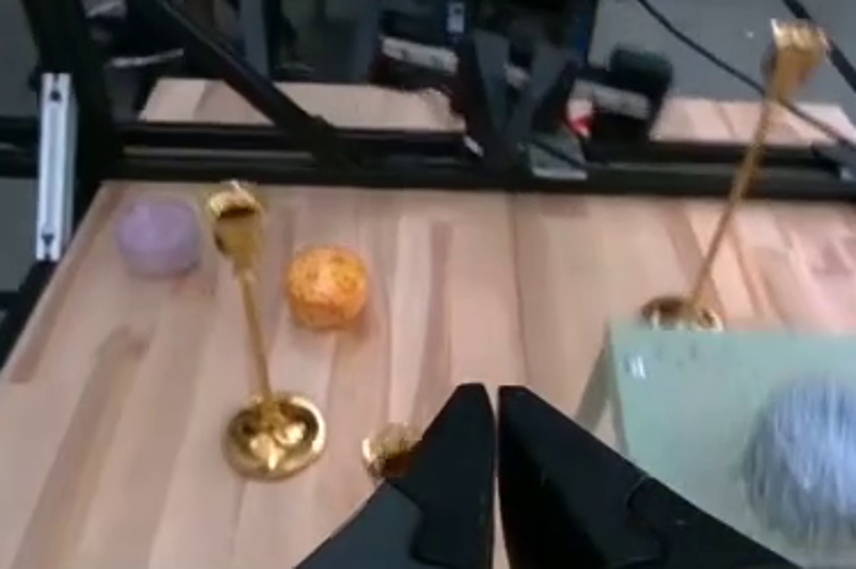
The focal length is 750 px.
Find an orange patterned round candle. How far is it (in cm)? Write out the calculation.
Position in the image: (327, 271)
Opposite edges: (325, 246), (325, 329)
Apparent span = 329 - 246 = 83 px
Real span ≈ 6.3 cm
Depth = focal length * real span / apparent span = 750 * 6.3 / 83 = 56.9 cm
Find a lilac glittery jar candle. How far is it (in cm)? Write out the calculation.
Position in the image: (157, 230)
Opposite edges: (118, 237), (198, 237)
Apparent span = 198 - 118 = 80 px
Real span ≈ 6.0 cm
Depth = focal length * real span / apparent span = 750 * 6.0 / 80 = 56.2 cm
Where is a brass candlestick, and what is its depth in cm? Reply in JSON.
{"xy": [274, 427], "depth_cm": 48.1}
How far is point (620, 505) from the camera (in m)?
0.07
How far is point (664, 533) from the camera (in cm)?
6.4
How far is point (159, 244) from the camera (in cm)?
57.4
